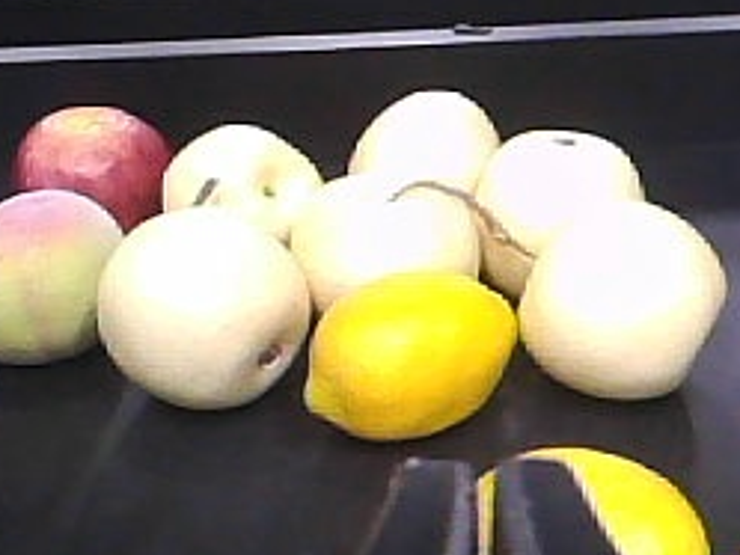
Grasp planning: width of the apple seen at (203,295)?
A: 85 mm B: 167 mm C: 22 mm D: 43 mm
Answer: A
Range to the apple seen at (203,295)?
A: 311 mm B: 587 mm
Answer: B
